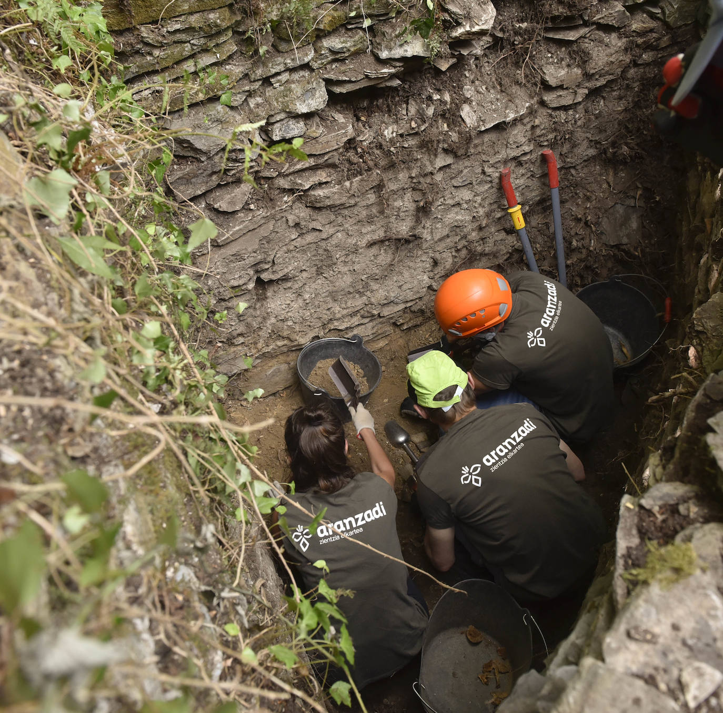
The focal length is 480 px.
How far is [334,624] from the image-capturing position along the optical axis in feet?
6.46

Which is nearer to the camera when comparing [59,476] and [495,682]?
[59,476]

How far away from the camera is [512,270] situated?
3.94m

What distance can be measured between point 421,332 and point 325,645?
2747 millimetres

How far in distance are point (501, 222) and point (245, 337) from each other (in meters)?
2.08

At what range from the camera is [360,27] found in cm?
257

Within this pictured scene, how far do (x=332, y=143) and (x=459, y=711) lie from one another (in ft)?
9.58

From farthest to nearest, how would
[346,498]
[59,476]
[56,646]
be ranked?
[346,498]
[59,476]
[56,646]

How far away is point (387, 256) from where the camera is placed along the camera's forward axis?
3.39 metres

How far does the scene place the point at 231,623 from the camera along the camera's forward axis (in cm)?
120

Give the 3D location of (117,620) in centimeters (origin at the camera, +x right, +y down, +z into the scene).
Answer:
(-40, 43, 79)

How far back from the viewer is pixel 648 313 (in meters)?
3.52

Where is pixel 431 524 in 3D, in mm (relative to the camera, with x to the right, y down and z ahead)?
(346, 829, 2383)

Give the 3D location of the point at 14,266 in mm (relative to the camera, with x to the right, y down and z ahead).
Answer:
(-754, -196, 1050)

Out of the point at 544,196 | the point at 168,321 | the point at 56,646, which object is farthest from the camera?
the point at 544,196

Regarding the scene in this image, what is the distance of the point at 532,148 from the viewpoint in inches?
133

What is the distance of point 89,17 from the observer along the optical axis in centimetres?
193

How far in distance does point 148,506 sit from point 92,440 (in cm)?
21

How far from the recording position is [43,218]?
1.27m

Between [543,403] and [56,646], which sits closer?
[56,646]

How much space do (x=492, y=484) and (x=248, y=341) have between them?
71.5 inches

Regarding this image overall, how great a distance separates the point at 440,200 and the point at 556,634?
2.64 m

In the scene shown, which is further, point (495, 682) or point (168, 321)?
point (495, 682)
